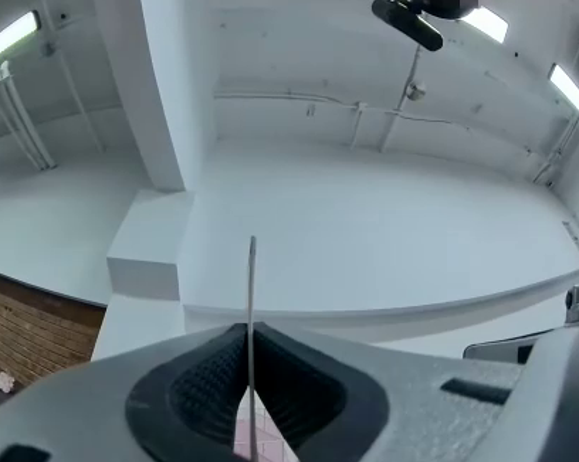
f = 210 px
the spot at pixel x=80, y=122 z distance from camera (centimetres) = 150
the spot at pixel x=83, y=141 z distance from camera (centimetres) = 167
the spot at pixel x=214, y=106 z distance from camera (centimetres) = 175
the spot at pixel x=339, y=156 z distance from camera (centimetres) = 205
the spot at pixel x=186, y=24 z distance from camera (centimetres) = 86
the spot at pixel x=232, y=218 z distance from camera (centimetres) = 139
